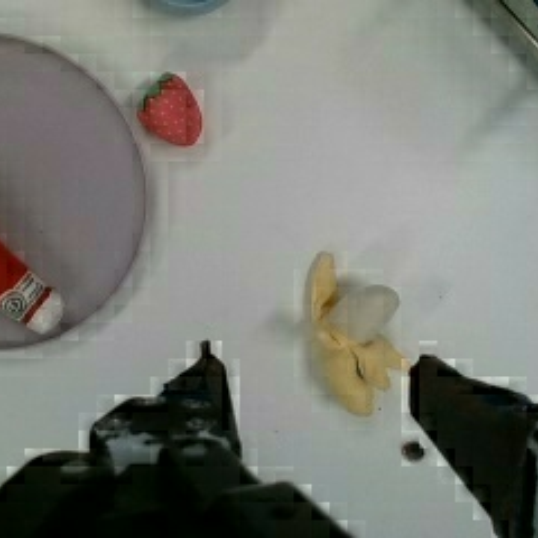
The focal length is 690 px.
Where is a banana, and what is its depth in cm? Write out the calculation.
Location: (350, 341)
Endpoints: (308, 338), (381, 330)
Size in pixels = √((381 - 308)² + (338 - 330)²) = 73 px
True size ≈ 5.7 cm
Distance from the camera = focal length · true size / size in pixels = 690 · 5.7 / 73 = 53.9 cm
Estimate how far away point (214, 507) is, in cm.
8.8
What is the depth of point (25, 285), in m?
0.51
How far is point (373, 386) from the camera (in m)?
0.55
